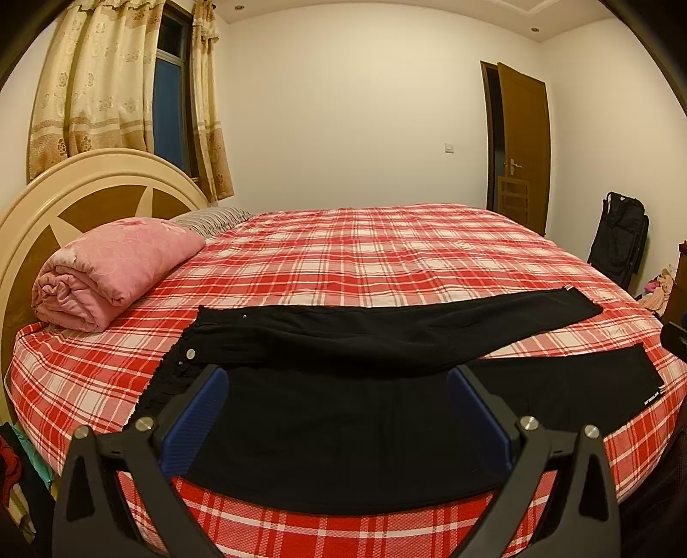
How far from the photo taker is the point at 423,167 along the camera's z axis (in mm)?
1952

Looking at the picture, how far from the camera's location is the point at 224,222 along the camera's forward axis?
1116mm

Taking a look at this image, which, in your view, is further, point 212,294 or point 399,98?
point 399,98

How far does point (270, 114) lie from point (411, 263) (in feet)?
6.151

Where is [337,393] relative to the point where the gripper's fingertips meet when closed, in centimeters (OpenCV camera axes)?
(0.2, 8.0, 15.6)

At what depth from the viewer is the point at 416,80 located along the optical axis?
1602 millimetres

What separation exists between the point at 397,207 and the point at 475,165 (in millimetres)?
1300

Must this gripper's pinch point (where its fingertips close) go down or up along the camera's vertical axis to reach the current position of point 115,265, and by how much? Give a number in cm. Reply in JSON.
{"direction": "up", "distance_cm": 9.7}

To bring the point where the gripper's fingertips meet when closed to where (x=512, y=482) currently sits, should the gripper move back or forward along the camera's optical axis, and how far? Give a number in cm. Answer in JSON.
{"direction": "back", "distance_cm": 8.8}

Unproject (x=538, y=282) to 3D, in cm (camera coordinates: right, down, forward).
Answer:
(48.2, -2.7, 49.2)

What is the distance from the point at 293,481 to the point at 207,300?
1.417 feet

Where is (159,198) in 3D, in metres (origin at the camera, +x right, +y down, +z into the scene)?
(-0.892, -0.482, 1.058)

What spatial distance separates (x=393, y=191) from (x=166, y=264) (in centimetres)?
187.9

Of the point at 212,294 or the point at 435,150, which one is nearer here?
the point at 212,294

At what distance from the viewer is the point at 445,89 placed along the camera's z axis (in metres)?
1.618

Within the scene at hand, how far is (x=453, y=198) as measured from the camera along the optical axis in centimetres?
206.6

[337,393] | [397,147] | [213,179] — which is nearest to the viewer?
[337,393]

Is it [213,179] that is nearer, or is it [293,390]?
[293,390]

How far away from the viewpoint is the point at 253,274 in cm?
62.0

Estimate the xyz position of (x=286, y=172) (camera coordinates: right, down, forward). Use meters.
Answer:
(-0.396, -0.974, 1.946)

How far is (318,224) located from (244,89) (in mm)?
1636

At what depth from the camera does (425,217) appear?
108.9 cm

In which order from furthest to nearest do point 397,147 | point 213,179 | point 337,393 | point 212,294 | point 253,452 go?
point 397,147 > point 213,179 > point 212,294 > point 337,393 > point 253,452

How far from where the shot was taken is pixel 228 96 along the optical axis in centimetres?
159.2

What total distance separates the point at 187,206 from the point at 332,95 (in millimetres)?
1417

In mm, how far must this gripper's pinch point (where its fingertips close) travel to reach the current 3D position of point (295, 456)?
153

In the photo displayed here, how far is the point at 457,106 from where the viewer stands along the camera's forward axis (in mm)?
1678
